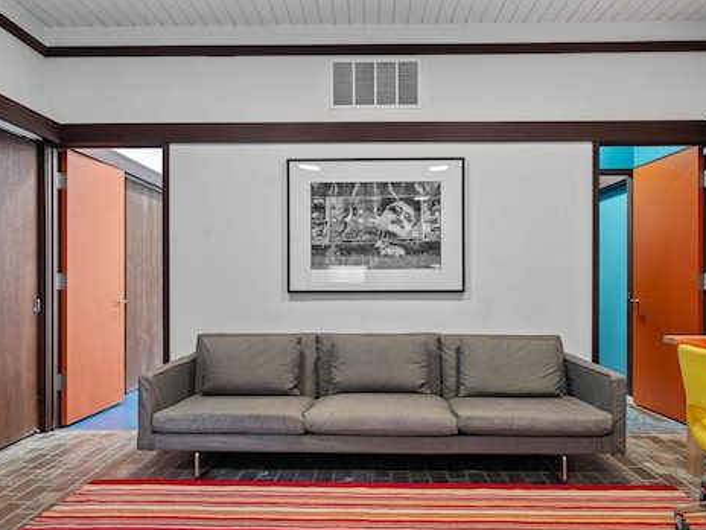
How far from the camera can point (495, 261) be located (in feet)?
12.7

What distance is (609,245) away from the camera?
5404mm

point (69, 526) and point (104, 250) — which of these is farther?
point (104, 250)

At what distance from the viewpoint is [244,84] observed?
402 centimetres

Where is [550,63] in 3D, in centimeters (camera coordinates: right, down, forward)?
(147, -150, 395)

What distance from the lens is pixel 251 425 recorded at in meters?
2.95

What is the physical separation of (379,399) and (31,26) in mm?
3650

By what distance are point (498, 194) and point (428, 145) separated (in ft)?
2.08

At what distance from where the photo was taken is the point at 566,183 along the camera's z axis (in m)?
3.89

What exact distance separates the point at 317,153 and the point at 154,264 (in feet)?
9.86

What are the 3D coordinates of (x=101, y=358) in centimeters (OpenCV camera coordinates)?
(-219, 82, 456)

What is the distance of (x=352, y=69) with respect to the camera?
3990mm

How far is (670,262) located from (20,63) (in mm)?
5179

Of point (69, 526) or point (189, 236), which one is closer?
point (69, 526)

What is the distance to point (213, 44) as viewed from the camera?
4.03 meters

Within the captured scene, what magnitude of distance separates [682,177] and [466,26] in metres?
2.09

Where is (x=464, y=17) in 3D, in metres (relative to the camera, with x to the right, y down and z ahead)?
(0.81, -1.78, 3.86)

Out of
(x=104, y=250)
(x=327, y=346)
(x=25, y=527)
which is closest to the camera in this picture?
(x=25, y=527)

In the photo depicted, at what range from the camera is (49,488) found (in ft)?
9.63

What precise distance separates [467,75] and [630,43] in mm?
1220

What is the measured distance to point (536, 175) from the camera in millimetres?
3895

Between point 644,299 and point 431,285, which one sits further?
point 644,299

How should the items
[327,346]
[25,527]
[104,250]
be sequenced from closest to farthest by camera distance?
[25,527] → [327,346] → [104,250]
